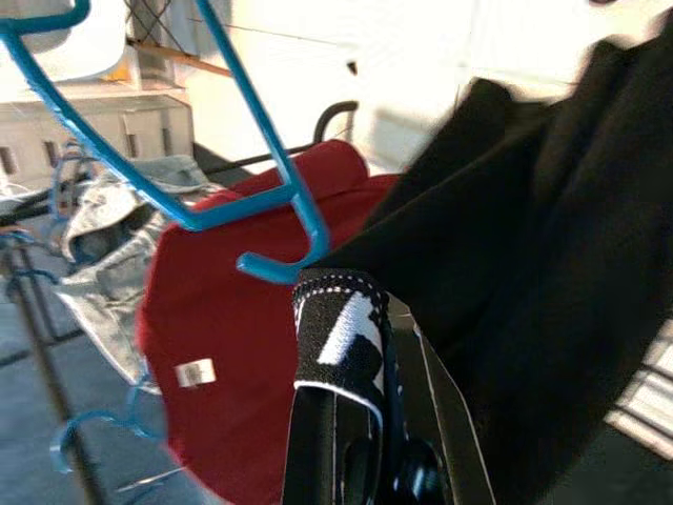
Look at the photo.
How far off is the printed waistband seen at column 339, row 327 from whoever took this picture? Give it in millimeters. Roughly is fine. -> 75mm
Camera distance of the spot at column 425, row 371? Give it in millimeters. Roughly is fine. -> 74mm
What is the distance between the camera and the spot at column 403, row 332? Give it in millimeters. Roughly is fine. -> 81mm
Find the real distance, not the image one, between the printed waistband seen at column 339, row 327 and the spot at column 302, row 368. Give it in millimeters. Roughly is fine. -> 10mm
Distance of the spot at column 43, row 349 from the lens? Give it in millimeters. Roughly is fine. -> 484mm
